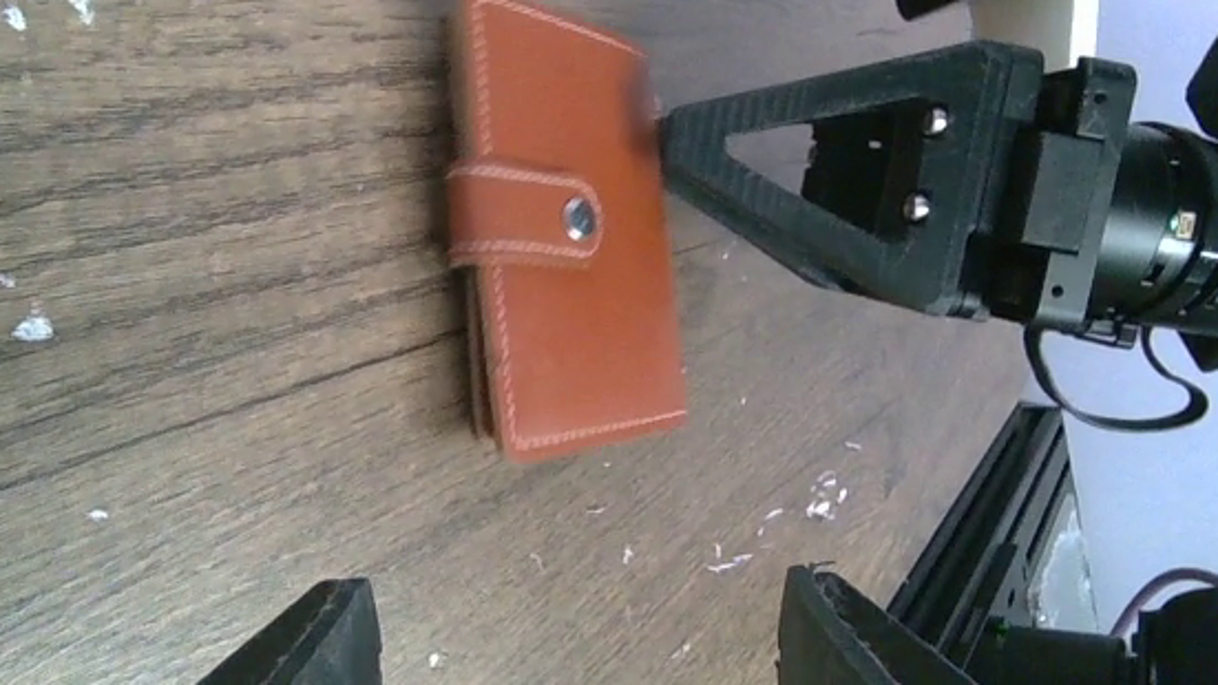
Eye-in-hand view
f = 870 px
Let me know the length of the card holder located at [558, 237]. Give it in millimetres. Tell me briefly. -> The length of the card holder located at [558, 237] is about 105 millimeters.
